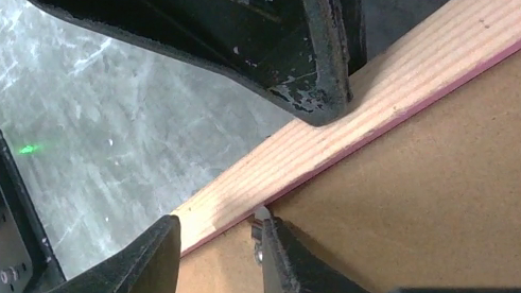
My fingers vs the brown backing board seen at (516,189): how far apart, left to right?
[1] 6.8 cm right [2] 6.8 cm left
[1] 6.8 cm right

